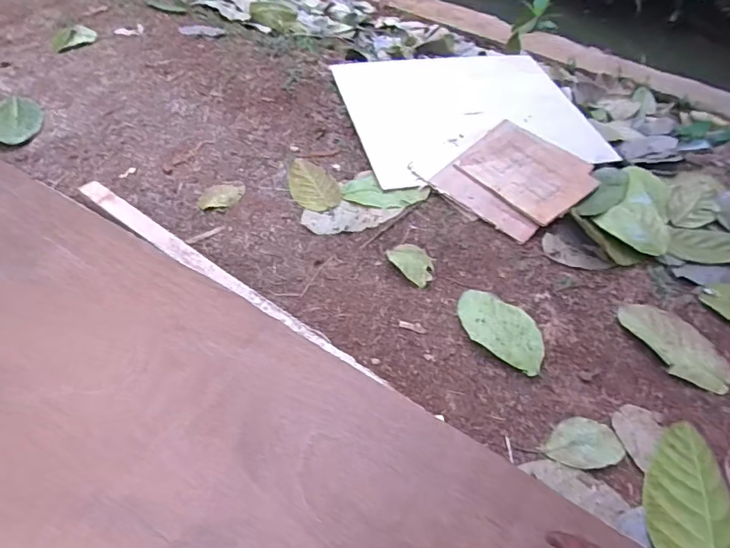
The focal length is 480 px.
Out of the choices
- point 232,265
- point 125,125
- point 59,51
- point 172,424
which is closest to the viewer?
point 172,424

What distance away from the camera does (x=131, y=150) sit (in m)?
1.091

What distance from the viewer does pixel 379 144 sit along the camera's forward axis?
3.654ft

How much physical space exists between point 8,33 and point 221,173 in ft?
3.207

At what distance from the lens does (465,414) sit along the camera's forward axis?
71.7 cm

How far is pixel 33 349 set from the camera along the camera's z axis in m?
0.655

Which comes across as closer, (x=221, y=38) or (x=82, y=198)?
(x=82, y=198)

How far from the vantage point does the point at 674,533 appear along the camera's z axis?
0.597 meters

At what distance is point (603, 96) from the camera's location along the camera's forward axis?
162.5 centimetres

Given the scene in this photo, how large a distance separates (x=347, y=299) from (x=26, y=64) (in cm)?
119.9

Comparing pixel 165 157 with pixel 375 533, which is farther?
pixel 165 157

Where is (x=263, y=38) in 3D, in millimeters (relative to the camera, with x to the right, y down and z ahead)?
(-324, -752, 1523)

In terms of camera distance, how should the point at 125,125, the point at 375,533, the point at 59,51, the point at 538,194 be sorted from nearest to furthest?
1. the point at 375,533
2. the point at 538,194
3. the point at 125,125
4. the point at 59,51

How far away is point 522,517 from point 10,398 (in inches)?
25.56

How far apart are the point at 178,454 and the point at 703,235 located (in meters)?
1.068

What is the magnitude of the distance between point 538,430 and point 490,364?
118 mm

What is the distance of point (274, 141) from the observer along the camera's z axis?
1139mm

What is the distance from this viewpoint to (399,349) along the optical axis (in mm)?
784

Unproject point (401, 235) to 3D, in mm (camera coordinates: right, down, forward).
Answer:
(73, -77, 949)

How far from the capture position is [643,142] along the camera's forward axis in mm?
1273

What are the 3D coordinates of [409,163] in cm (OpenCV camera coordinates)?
(9.9, -24.8, 106.6)

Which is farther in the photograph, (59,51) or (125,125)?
(59,51)

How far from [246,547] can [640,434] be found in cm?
56.7
